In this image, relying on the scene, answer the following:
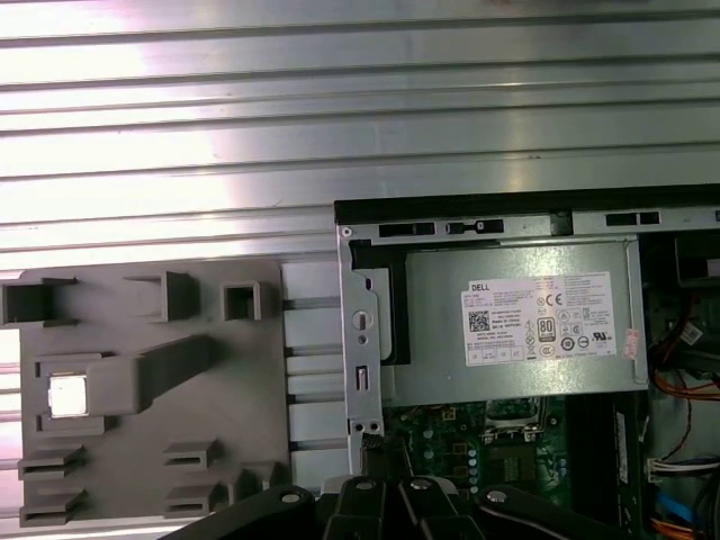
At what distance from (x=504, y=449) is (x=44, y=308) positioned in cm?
39.4

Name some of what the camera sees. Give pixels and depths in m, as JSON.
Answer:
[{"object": "cpu", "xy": [71, 396], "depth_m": 0.353}]

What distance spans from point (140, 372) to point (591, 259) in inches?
9.53

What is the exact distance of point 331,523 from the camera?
0.295ft

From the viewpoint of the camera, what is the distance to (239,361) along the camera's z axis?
371 millimetres

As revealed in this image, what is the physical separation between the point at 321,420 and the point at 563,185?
0.29 meters

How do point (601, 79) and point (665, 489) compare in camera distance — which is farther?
point (601, 79)

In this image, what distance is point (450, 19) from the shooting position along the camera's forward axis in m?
0.39

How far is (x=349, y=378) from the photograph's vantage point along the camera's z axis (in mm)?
206

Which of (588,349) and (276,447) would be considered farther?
(276,447)

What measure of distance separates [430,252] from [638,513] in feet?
0.91

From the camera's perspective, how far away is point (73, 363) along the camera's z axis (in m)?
0.36

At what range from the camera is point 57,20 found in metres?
0.38

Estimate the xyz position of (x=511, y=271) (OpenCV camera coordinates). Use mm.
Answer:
(76, -2, 224)

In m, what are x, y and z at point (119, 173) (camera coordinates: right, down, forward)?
(-0.208, -0.088, 0.381)

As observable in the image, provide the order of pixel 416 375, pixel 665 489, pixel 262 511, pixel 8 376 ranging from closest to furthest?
pixel 262 511, pixel 416 375, pixel 665 489, pixel 8 376

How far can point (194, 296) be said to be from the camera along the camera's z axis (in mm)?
373

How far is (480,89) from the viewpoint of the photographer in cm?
39.1
